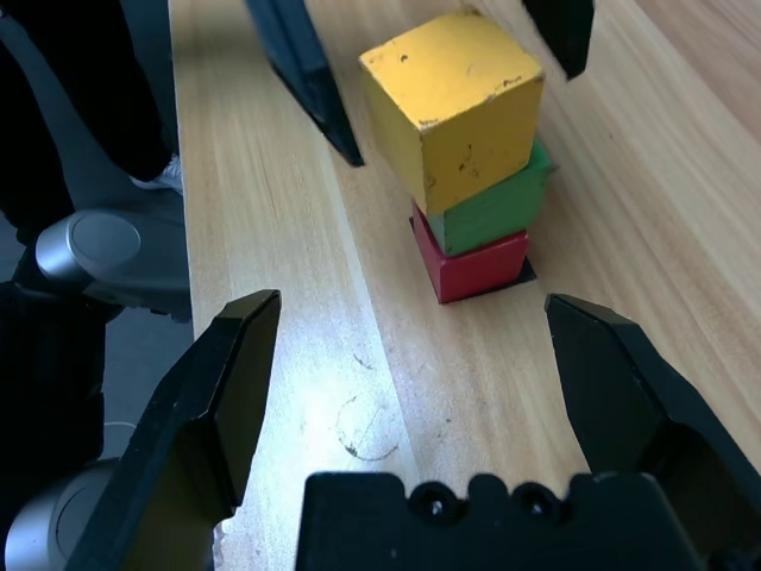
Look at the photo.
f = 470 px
Input: Is the width of the yellow block seen at column 453, row 86 larger than 10 cm?
Options: Yes | No
Output: No
Input: camera frame: the location of the green block seen at column 503, row 208 relative to the yellow block seen at column 453, row 86, as left/right, up/down, forward/back distances?
Options: 2.6 cm left, 2.9 cm up, 4.2 cm forward | 2.6 cm right, 2.9 cm down, 4.2 cm forward | 2.6 cm right, 2.9 cm up, 4.2 cm forward | 2.6 cm left, 2.9 cm down, 4.2 cm forward
Output: 2.6 cm right, 2.9 cm down, 4.2 cm forward
Input: If the robot picked up the yellow block seen at column 453, row 86 and carried it to the red block seen at column 490, row 267, would that object end up farther from the camera or closer to it than where it started?
Options: closer | farther
Output: farther
